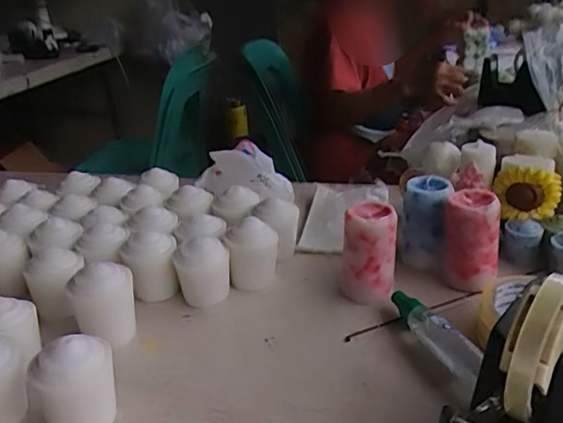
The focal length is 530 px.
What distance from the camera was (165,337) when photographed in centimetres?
50.3

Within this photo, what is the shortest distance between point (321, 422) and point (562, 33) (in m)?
0.515

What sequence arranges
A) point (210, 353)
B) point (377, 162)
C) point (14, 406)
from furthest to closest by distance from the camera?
point (377, 162), point (210, 353), point (14, 406)

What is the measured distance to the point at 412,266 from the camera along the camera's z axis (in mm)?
599

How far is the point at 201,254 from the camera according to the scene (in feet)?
1.782

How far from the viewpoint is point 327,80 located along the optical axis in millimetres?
1311

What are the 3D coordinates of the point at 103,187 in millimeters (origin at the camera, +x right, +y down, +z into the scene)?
(-227, -31, 682)

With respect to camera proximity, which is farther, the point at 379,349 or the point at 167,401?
the point at 379,349

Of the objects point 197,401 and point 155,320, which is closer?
point 197,401

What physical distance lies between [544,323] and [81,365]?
0.303 metres

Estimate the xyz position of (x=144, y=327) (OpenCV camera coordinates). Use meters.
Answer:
(-0.131, 0.112, 0.514)

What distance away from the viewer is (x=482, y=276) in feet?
1.787

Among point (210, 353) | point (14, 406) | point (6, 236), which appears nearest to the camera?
point (14, 406)

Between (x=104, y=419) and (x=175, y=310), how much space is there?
0.167 metres

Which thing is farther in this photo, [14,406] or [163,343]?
[163,343]

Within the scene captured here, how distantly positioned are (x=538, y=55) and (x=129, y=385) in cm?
57.5

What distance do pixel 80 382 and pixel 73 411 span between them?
0.93 inches

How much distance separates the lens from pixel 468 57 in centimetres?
140.8

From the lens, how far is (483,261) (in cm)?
53.8

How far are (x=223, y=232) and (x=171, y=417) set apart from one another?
8.69 inches

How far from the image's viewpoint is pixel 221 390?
0.438 meters

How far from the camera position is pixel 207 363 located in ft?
1.544

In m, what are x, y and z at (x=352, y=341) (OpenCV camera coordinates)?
(0.066, 0.120, 0.493)
